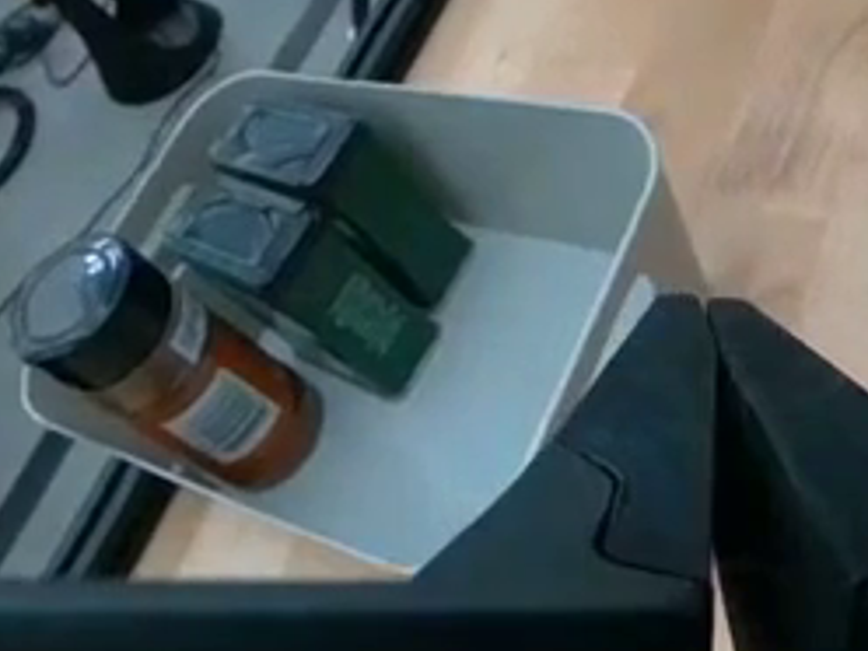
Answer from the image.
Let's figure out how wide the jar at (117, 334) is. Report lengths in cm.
3.8 cm
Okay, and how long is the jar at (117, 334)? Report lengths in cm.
10.9 cm
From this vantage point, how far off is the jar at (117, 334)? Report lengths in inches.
12.9 in
